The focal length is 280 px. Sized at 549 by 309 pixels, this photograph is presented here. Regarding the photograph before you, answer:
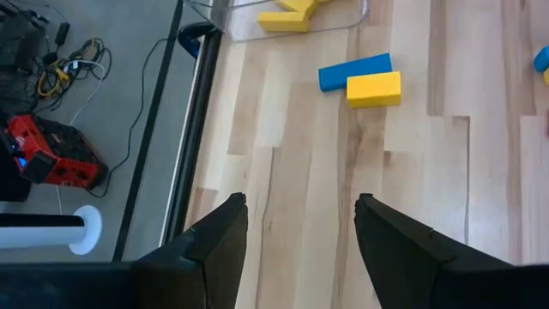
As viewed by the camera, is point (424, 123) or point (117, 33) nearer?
point (424, 123)

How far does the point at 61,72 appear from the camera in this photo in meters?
2.183

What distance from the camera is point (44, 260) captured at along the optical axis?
1.821 metres

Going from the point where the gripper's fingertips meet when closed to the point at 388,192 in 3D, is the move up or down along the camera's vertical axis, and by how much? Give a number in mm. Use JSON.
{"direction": "down", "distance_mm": 22}

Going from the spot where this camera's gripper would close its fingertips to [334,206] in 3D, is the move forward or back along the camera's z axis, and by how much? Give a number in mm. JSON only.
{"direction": "forward", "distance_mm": 231}

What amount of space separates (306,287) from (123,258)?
1.591 m

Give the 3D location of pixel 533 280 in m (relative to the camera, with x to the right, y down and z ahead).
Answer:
(0.037, 0.018, 0.039)

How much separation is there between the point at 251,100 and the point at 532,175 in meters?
0.344

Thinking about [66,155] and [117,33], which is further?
[117,33]

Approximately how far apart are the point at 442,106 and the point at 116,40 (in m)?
2.407

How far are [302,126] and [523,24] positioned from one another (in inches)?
10.68

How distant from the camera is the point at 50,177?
4.917ft

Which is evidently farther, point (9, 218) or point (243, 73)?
point (9, 218)

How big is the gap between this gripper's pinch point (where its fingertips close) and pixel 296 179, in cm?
25.8

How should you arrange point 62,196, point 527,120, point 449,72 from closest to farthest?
point 527,120 → point 449,72 → point 62,196

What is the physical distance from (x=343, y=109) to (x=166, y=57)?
1.774 m

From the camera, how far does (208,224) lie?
0.078 metres

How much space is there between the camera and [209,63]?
0.460 meters

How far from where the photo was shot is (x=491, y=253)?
272 millimetres

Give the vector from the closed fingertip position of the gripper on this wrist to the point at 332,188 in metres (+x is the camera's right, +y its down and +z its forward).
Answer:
(0.059, 0.020, 0.237)

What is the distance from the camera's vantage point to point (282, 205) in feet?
1.202

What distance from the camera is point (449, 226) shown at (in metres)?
0.290

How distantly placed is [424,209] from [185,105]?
157.0 centimetres

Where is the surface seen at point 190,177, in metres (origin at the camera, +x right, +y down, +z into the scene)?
(-0.134, 0.031, 0.428)

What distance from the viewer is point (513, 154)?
28.2 centimetres

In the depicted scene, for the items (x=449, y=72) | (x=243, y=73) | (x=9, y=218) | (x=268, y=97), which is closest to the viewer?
(x=449, y=72)

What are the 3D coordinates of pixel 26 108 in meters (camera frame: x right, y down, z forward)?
(-2.130, -0.412, 2.334)
